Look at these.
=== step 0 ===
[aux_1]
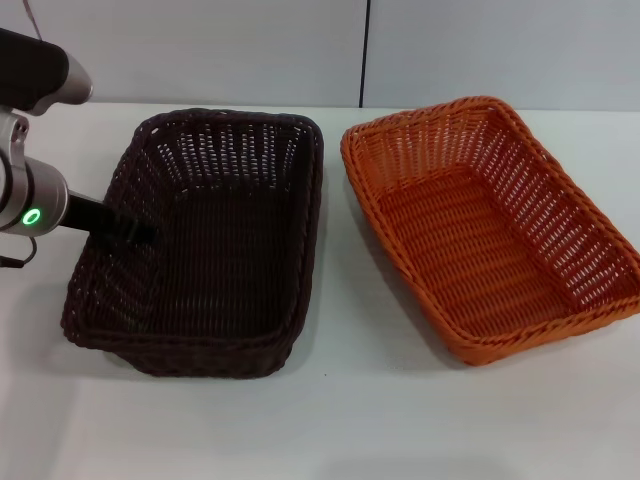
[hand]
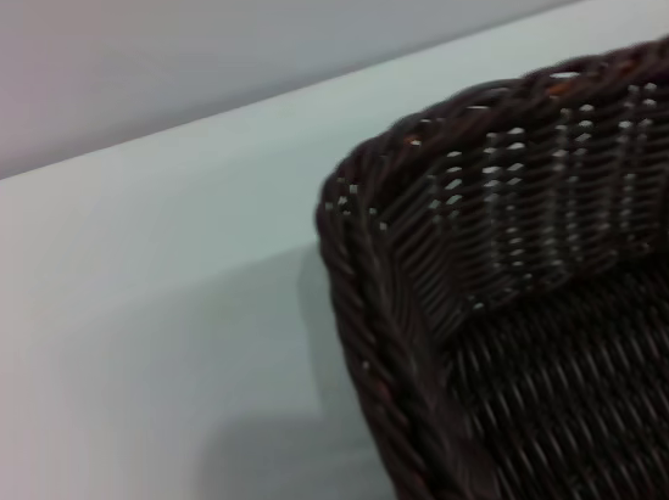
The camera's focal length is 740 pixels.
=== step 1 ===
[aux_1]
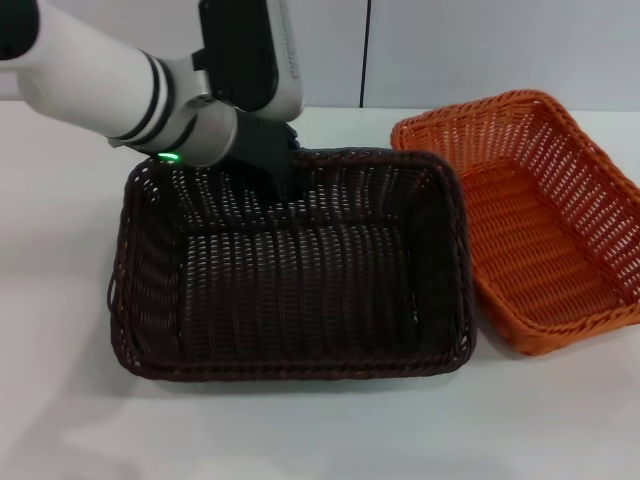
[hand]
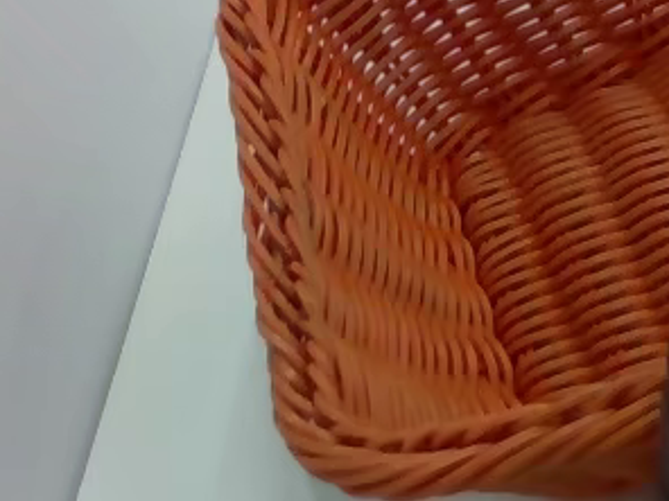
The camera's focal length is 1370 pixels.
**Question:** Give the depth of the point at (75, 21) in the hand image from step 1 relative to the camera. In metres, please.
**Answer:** approx. 0.463 m

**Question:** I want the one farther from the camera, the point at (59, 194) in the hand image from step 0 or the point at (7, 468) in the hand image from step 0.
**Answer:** the point at (59, 194) in the hand image from step 0

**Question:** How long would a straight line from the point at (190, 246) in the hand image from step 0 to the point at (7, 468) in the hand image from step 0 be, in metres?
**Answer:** approx. 0.147 m

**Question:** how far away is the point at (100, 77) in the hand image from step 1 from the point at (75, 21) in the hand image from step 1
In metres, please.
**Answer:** approx. 0.021 m

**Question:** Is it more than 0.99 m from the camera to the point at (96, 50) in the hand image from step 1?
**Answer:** no

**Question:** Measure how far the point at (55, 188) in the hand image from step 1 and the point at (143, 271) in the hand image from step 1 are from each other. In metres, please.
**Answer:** approx. 0.053 m

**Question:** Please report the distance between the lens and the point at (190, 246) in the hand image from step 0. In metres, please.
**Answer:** approx. 0.424 m

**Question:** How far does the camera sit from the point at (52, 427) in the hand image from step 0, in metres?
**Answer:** approx. 0.368 m

